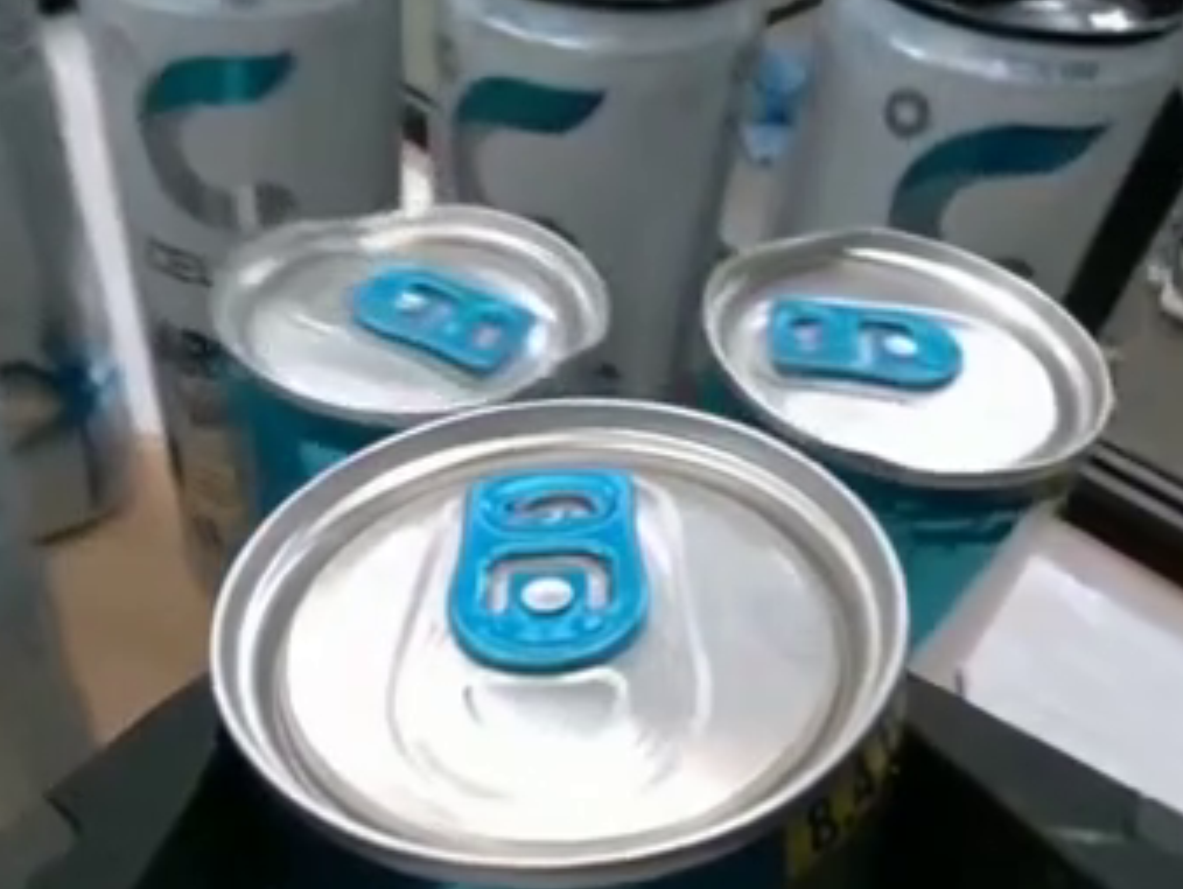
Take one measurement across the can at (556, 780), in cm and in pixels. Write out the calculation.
True size ≈ 4.4 cm
Opposite edges: (264, 780), (887, 780)
Apparent size = 887 − 264 = 623 px
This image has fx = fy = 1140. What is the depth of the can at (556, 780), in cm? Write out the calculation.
Distance = focal length × true size ÷ apparent size = 1140 × 4.4 ÷ 623 = 8.1 cm
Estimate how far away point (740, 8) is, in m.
0.184
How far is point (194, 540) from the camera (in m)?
0.276
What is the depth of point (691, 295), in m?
0.224
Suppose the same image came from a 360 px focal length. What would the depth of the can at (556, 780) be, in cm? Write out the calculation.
Distance = focal length × true size ÷ apparent size = 360 × 4.4 ÷ 623 = 2.5 cm
